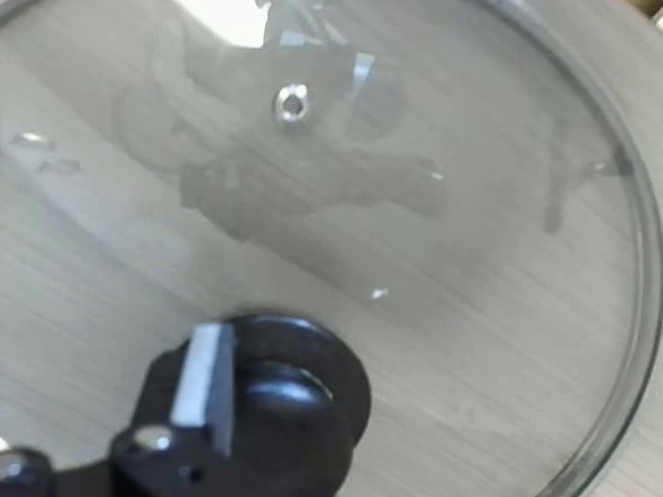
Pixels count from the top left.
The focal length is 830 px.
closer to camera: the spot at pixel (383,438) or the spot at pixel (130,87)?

The spot at pixel (130,87).

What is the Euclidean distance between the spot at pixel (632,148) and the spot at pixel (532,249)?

Around 0.039 m.

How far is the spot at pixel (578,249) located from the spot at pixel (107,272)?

Around 0.136 m.

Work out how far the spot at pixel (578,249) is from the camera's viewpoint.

Around 0.242 m.

